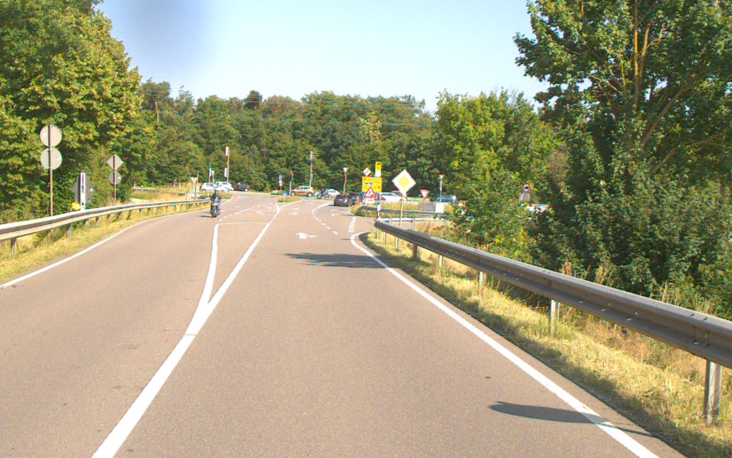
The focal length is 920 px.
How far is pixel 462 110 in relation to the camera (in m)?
68.3

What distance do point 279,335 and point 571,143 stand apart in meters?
9.08

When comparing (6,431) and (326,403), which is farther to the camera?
(326,403)

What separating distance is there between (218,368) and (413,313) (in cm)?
465

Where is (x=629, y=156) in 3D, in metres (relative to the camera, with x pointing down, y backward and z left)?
(-1.26, -16.83, -4.76)

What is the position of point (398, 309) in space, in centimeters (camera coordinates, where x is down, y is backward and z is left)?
(106, -1276, -45)

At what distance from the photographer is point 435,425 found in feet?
20.7

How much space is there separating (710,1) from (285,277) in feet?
29.8

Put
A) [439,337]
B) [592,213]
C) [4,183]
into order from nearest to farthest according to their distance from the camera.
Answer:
[439,337]
[592,213]
[4,183]

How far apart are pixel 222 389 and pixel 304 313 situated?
483cm

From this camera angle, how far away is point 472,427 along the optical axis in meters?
6.29

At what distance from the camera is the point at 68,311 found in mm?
11766

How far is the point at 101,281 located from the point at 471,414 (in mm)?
10457

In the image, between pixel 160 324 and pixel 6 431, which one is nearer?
pixel 6 431

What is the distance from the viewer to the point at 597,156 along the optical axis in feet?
53.9

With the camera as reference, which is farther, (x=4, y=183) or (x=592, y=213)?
(x=4, y=183)

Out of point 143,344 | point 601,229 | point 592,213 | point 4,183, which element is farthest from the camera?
point 4,183

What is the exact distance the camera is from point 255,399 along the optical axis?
6989 mm

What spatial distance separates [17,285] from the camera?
14796mm

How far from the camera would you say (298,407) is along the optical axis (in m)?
6.87

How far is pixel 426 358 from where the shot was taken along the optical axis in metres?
9.01

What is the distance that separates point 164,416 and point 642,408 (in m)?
3.55

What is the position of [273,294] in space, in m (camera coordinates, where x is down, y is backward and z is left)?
(0.98, -14.43, 1.47)
